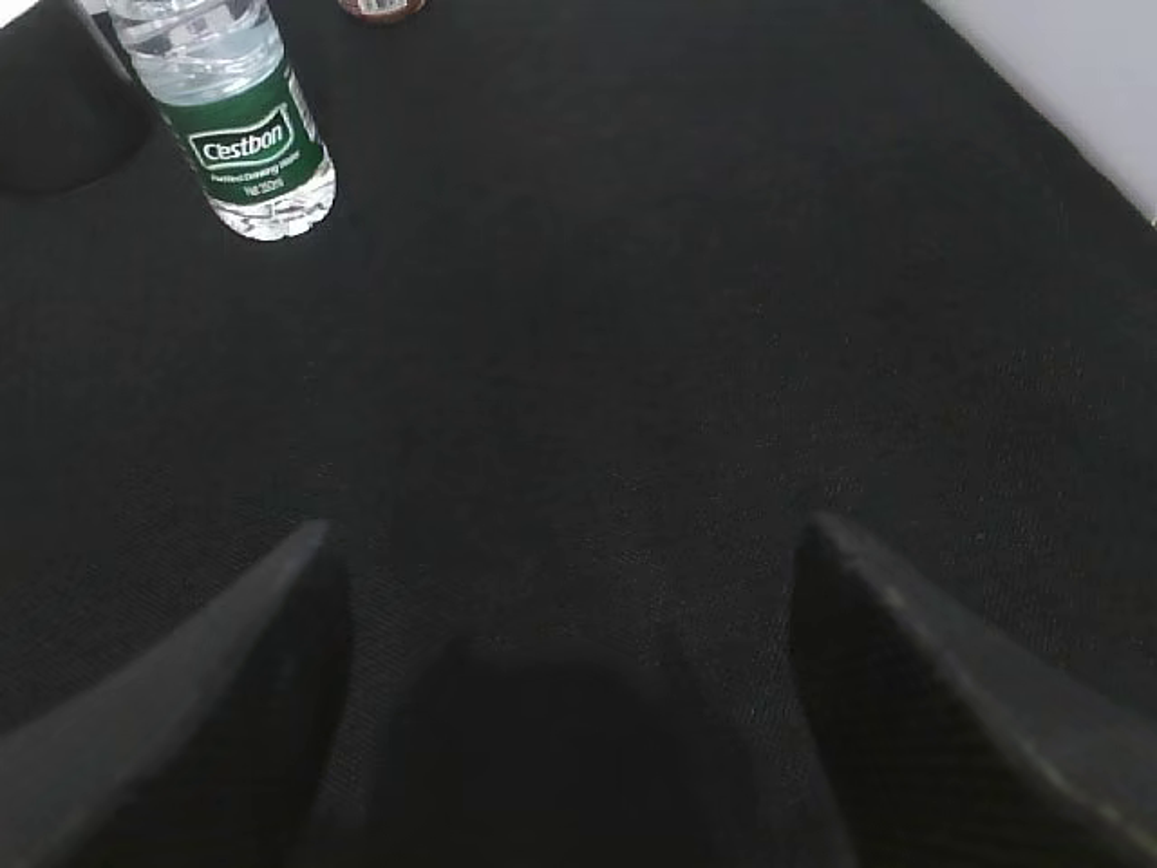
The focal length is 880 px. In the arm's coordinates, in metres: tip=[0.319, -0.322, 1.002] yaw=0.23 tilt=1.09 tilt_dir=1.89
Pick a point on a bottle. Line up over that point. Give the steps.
Bottle: at (210, 62)
Spot straight below the gripper: (668, 847)
Gap right in the picture ≈ -0.146 m
Gap up in the picture ≈ 0.257 m
Picture right, in the arm's axes = (cos(yaw), sin(yaw)) = (cos(0.23), sin(0.23)) = (0.974, 0.228)
Picture up, in the arm's axes = (-sin(yaw), cos(yaw)) = (-0.228, 0.974)
Move = gap right * picture right + gap up * picture up = -0.146 * (0.974, 0.228) + 0.257 * (-0.228, 0.974) = (-0.201, 0.217) m
Target = tip + move = (0.319, -0.322) + (-0.201, 0.217) = (0.118, -0.105) m
Distance to move = sqrt((-0.201)^2 + 0.217^2) = 0.296 m
Lined up already (within 0.02 m)? 0.296 >= 0.02, so no
